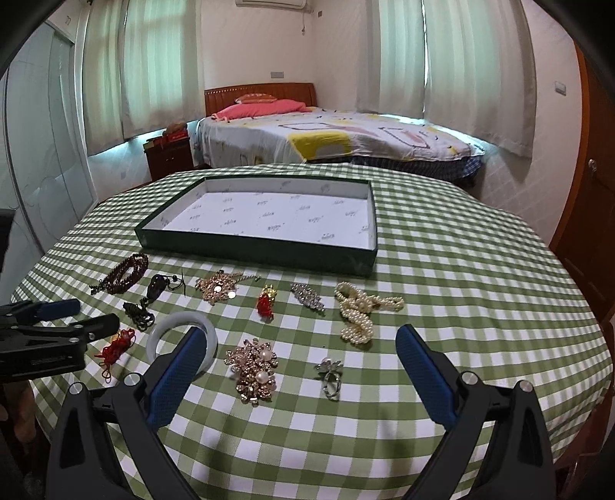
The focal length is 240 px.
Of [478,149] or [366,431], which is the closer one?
[366,431]

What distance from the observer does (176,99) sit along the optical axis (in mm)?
1718

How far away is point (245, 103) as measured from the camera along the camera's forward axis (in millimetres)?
1891

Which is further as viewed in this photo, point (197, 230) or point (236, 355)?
point (197, 230)

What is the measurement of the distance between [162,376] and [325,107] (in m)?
3.089

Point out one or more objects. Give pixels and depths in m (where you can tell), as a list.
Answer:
- dark green tray (269, 256): 0.253 m
- small silver brooch (308, 296): 0.217 m
- pearl-and-gold brooch (254, 369): 0.154 m
- bed (327, 139): 0.655 m
- pearl strand (359, 308)
- red-and-gold charm (267, 300): 0.209 m

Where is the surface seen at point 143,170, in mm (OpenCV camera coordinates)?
(-1693, -1021, 2001)

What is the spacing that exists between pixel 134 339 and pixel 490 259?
453 millimetres

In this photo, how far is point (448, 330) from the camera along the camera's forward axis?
18.0 cm

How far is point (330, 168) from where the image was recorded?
0.592 meters

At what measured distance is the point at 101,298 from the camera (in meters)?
0.220

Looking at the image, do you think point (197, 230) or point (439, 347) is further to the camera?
point (197, 230)

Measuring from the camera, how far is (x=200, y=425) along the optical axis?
0.406 ft

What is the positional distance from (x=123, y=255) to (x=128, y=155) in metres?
2.440

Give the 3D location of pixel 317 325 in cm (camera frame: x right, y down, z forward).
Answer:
(1.5, 5.3, 19.8)

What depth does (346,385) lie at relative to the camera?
0.501 feet

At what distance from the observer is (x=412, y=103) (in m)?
1.366

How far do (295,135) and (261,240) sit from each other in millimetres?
524
